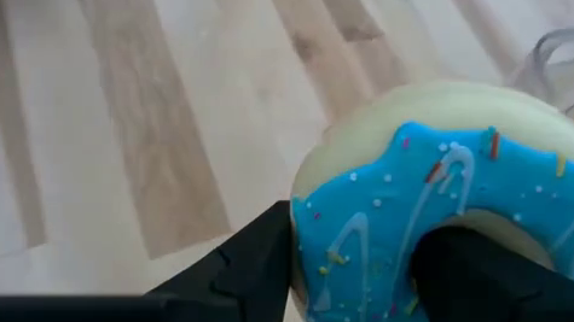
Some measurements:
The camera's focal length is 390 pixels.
the point at (161, 273) or the point at (232, 83) in front: The point at (161, 273).
the point at (338, 193) or the point at (522, 47) in front: The point at (338, 193).
depth reading for the point at (287, 126): 0.268 m.
the point at (6, 105) range from camera: 0.238 m.
